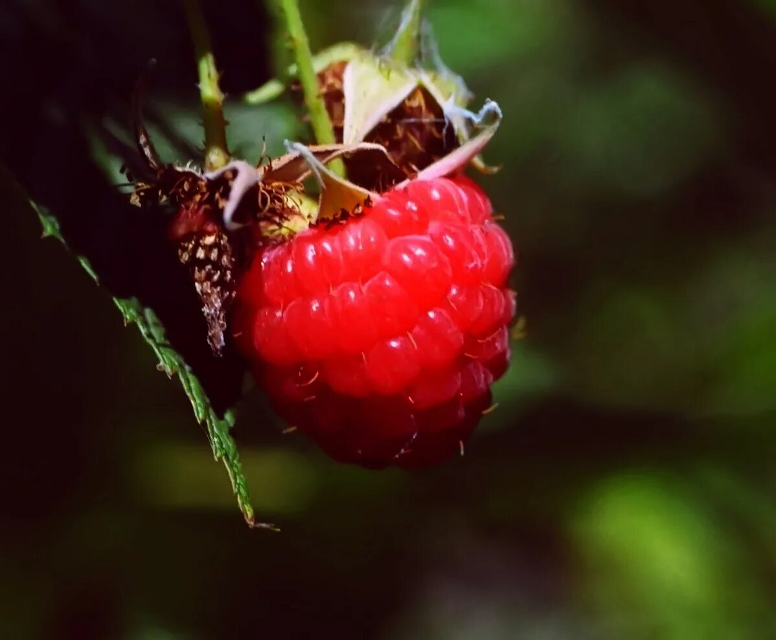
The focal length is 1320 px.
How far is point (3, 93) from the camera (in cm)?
8.9
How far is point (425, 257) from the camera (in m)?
0.083
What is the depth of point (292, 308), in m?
0.083
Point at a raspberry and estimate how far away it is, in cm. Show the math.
Location: (383, 324)
Edge pixels: (292, 424), (490, 203)
Apparent size = √((490 − 292)² + (424 − 203)²) = 297 px
Physical size ≈ 1.9 cm
Depth = focal length × physical size ÷ apparent size = 1320 × 1.9 ÷ 297 = 8.4 cm
